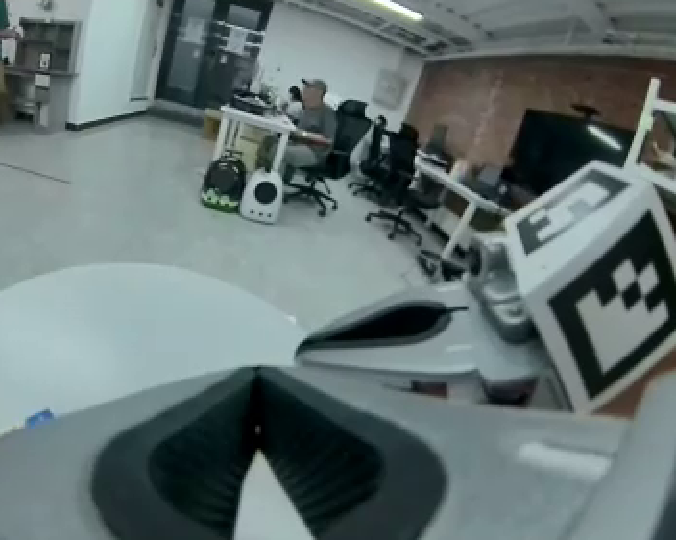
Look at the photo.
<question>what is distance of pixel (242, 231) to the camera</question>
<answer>73.8 in.</answer>
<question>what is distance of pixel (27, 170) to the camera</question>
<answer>47.8 in.</answer>
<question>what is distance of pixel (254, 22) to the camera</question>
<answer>139.9 in.</answer>
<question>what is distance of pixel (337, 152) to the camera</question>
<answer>100.4 in.</answer>
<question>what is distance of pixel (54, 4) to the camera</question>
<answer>49.3 in.</answer>
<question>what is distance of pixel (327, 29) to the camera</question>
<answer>150.4 in.</answer>
